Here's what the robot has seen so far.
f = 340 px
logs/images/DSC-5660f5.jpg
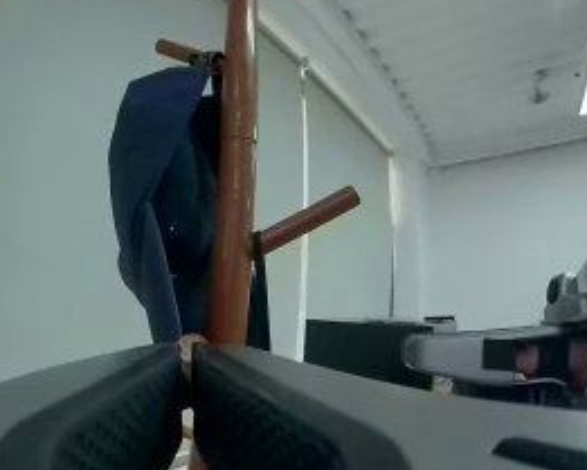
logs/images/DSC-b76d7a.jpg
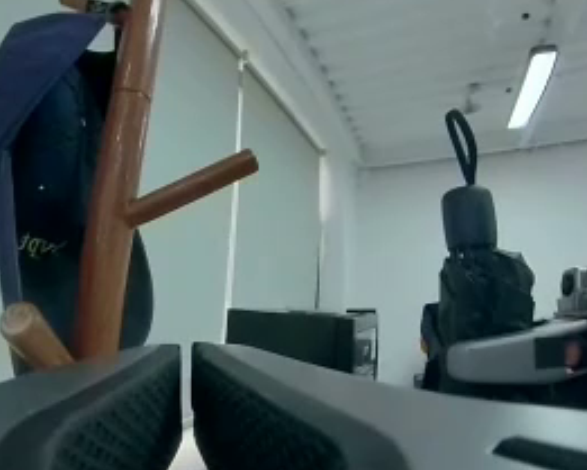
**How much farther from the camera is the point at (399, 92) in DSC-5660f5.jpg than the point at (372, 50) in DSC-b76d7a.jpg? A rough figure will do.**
61 centimetres.

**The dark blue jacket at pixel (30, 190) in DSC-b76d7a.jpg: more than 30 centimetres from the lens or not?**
No.

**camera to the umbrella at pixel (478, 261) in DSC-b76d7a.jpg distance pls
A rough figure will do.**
25 centimetres.

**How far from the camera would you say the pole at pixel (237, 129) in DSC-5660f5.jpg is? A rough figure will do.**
28 centimetres.

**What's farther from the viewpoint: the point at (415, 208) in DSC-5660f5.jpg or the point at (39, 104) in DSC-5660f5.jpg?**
The point at (415, 208) in DSC-5660f5.jpg.

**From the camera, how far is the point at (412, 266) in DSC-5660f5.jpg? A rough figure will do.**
374 centimetres.

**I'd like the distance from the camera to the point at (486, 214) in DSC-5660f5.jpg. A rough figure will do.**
413 centimetres.

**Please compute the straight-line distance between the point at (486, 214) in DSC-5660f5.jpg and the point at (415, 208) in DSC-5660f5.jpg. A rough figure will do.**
105 centimetres.

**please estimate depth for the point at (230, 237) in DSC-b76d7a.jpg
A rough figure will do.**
203 centimetres.

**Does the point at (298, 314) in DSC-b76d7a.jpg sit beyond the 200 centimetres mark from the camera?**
No.

